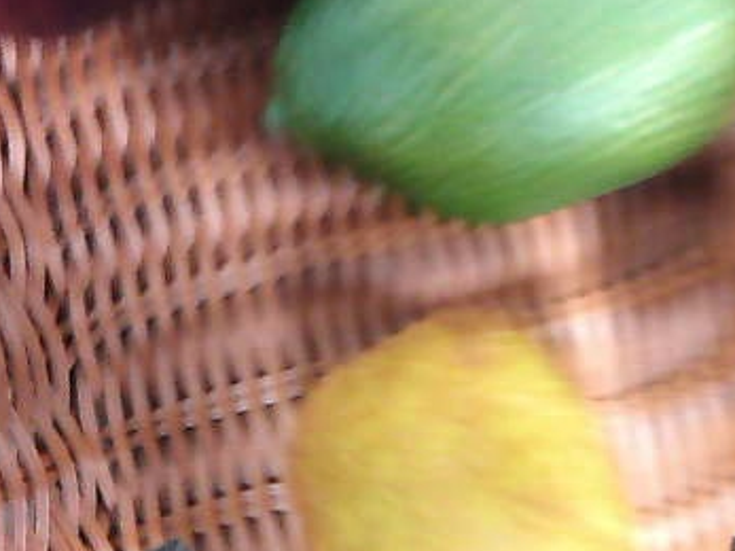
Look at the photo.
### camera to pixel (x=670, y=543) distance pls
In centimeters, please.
19.0

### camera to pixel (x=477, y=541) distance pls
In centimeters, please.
14.5

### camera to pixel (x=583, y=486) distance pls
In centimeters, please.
15.0

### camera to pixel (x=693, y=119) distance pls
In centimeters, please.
15.7

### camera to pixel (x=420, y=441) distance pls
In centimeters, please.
15.0

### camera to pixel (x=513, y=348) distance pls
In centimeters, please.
16.1

